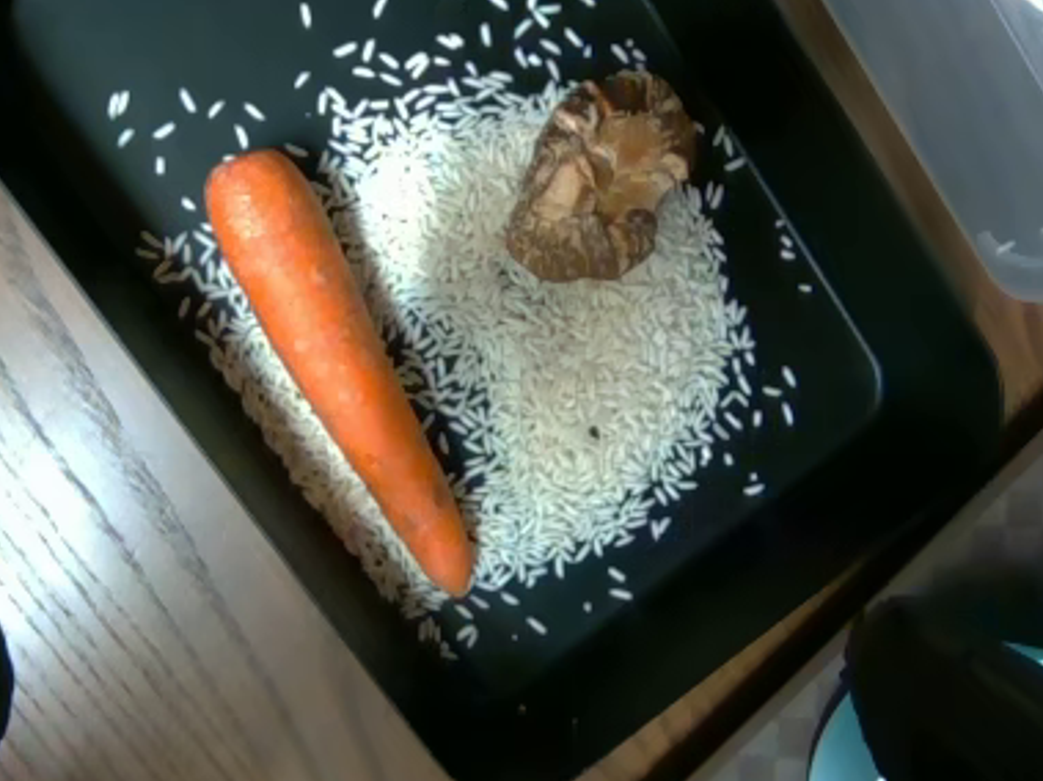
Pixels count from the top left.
What would you say the width of the carrot is?
A: 0.050 m
B: 0.006 m
C: 0.024 m
D: 0.012 m
C
How long is the carrot from one end to the other?
A: 0.133 m
B: 0.061 m
A
How far is the black tray at column 56, row 6 to the carrot at column 271, row 224?
A: 0.091 m
B: 0.271 m
C: 0.157 m
D: 0.053 m
A
